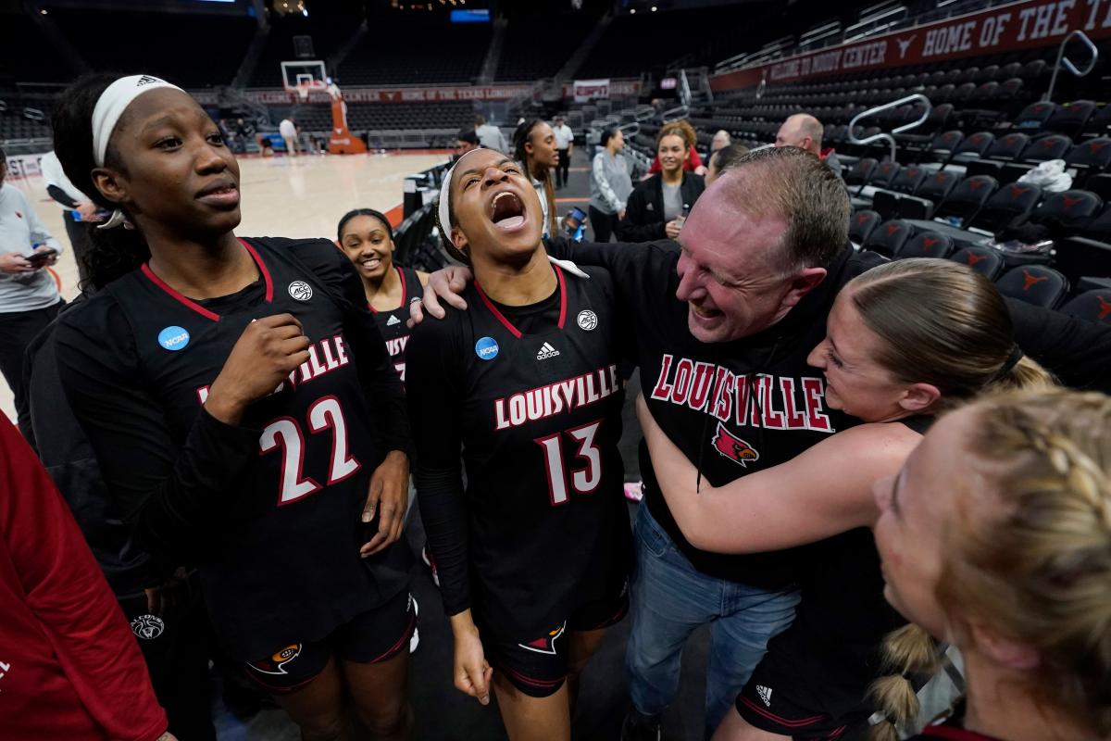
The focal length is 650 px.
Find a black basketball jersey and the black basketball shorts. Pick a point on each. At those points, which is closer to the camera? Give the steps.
Black basketball jersey: at (293, 467), depth ≈ 111.5 cm
Black basketball shorts: at (340, 646), depth ≈ 127.3 cm
Comparison: 111.5 < 127.3
Closer: black basketball jersey
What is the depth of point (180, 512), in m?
0.97
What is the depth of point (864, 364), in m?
0.92
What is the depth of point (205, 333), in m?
1.04
